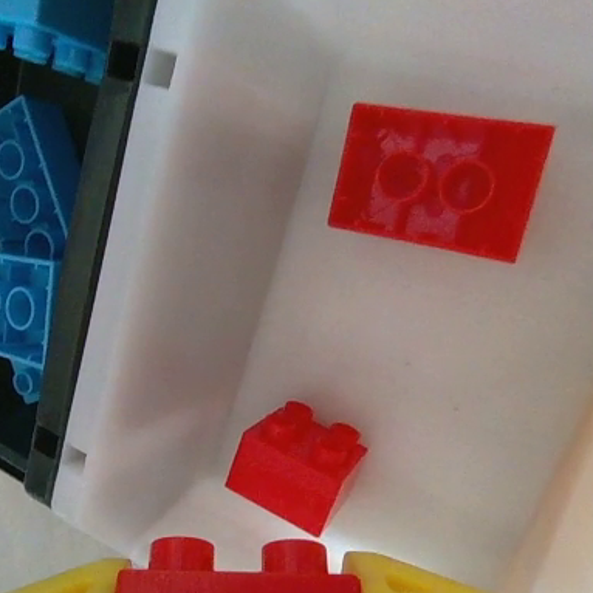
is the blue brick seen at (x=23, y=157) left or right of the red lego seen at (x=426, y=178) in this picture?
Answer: Left.
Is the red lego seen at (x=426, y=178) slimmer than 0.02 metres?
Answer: No.
